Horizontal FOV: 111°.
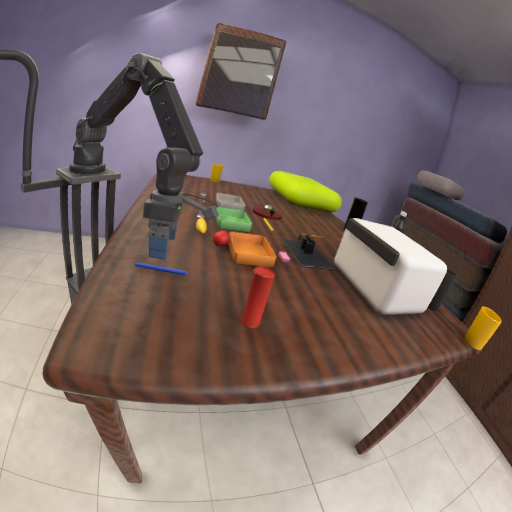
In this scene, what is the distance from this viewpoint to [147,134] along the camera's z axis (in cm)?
188.3

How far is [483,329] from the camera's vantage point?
55.5cm

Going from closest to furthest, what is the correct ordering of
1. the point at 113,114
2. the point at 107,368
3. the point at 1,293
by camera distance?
1. the point at 107,368
2. the point at 113,114
3. the point at 1,293

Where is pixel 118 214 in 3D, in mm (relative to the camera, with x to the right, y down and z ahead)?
(-1228, -371, 2134)

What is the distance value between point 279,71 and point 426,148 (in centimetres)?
190.4

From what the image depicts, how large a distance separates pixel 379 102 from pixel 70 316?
2.840m

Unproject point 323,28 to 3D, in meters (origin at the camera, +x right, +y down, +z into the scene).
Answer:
(0.599, -2.019, 1.692)

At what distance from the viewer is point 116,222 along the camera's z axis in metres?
2.163

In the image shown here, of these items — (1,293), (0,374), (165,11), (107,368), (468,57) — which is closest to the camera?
(107,368)

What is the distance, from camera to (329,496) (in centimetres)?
73.8

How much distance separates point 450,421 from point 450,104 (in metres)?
3.286

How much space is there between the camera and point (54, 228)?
2019 millimetres

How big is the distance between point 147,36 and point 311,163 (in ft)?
6.031

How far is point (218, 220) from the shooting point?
94.4 cm

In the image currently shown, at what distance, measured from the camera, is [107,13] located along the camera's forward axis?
1.263 meters

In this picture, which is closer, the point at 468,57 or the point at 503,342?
the point at 503,342

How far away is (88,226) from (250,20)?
7.557 ft

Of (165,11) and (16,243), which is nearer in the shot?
(165,11)

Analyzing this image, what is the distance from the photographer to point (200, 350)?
1.382 ft

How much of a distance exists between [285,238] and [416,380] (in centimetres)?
141.6

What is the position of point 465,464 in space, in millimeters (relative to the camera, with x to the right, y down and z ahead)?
(1178, 1173, 818)

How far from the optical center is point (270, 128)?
6.832ft

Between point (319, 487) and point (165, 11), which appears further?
point (165, 11)
